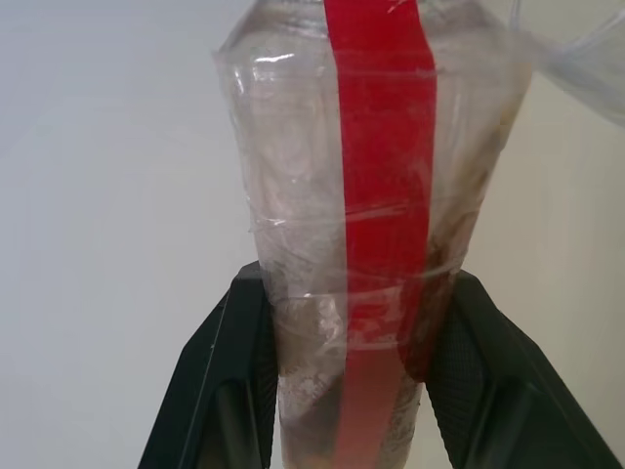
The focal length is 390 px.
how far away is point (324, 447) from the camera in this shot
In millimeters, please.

83 mm

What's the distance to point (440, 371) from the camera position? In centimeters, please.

7.3 cm

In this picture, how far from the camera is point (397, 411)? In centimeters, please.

7.8 cm

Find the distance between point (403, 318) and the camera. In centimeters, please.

6.7 cm

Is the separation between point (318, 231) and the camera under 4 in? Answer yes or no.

Yes

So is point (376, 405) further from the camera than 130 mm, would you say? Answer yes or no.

No

